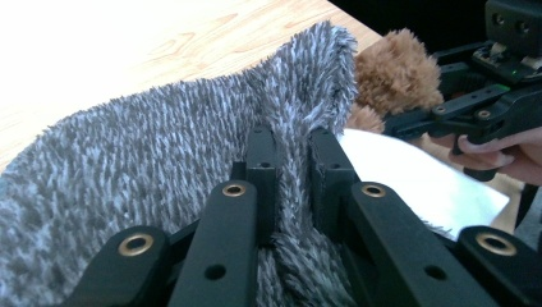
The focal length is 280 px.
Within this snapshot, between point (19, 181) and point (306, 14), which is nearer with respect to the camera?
point (19, 181)

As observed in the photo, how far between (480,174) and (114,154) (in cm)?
27.3

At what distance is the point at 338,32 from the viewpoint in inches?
5.19

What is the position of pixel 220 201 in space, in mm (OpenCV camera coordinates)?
(-13, 12, 72)

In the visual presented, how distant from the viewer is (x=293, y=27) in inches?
14.37

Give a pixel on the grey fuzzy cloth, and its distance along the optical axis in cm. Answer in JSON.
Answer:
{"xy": [146, 160], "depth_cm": 13.4}

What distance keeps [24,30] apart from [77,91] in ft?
0.306

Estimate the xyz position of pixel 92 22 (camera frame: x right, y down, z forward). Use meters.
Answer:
(-0.186, -0.137, 0.287)

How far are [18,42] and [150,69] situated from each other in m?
0.115

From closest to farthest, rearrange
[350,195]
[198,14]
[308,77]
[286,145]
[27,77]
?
[350,195] < [286,145] < [308,77] < [27,77] < [198,14]

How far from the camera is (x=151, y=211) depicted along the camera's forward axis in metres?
0.120

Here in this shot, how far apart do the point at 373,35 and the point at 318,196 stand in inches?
15.37

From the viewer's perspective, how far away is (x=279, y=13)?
37.5 centimetres

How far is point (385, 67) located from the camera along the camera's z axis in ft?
0.544

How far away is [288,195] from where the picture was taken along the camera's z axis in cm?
9.3

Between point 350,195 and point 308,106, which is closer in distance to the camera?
point 350,195

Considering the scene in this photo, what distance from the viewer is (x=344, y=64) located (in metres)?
0.127

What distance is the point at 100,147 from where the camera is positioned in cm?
13.5
